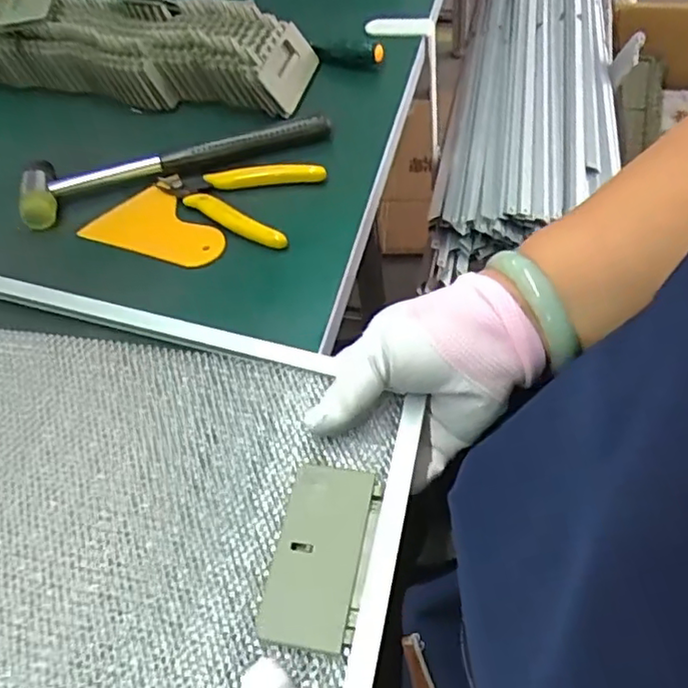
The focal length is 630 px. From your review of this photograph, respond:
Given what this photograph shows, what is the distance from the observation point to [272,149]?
48.8 cm

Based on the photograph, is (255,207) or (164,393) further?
(255,207)

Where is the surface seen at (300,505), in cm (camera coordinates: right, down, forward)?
(-2.1, 8.0, 31.1)

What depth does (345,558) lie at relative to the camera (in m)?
0.295

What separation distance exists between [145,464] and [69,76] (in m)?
0.401

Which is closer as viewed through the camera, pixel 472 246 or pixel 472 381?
pixel 472 381

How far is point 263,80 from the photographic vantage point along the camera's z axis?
0.501 meters

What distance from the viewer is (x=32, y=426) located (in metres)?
0.362

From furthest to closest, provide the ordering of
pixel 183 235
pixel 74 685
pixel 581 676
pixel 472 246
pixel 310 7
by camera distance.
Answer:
pixel 310 7
pixel 472 246
pixel 183 235
pixel 74 685
pixel 581 676

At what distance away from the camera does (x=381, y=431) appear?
0.336m

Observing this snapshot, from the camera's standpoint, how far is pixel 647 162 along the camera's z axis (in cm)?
32.4

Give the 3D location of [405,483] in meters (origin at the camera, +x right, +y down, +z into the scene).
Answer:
(0.030, 0.068, 0.306)

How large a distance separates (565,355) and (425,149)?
1.312 metres

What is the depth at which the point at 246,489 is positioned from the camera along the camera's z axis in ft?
1.066

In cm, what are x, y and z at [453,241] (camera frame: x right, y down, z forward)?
(11.0, -10.3, 63.5)

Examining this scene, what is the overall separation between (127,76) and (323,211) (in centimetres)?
22.3

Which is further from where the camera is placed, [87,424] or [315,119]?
[315,119]

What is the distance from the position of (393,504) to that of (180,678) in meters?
0.121

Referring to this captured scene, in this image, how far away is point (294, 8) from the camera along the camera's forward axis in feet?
2.319

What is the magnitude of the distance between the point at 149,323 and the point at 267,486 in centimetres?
13.4

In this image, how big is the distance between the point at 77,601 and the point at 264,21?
1.476ft

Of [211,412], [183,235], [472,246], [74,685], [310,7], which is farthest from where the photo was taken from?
[310,7]

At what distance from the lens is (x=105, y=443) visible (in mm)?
349
